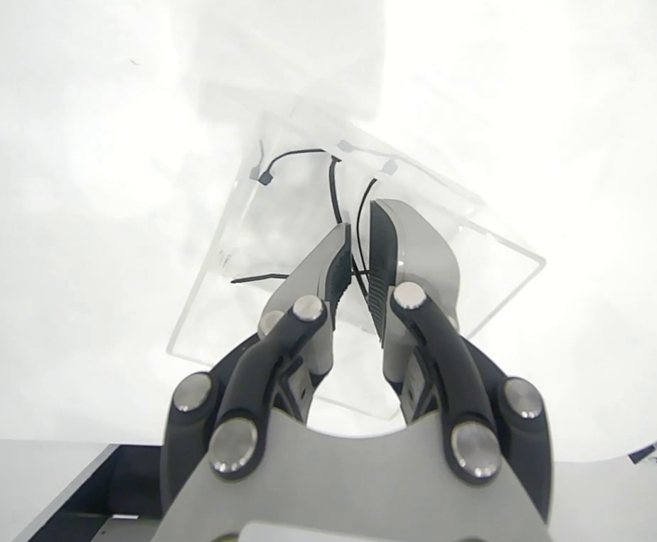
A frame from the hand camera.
[request] Pick the farther one: the point at (161, 244) or the point at (440, 78).
A: the point at (440, 78) B: the point at (161, 244)
[reply] B
[request] What's the depth to the point at (525, 99)?
A: 16.8 centimetres B: 10.3 centimetres C: 27.4 centimetres
[reply] B
[request] At what distance from the camera does the point at (655, 46) appear?
A: 8.9 centimetres B: 4.4 centimetres
[reply] A
[request] Depth estimate for the point at (364, 210), please.
A: 13.5 centimetres B: 4.7 centimetres C: 7.9 centimetres
[reply] A
[request] Please report the distance between the lens and the point at (279, 308).
A: 9.7 centimetres B: 5.2 centimetres
[reply] A
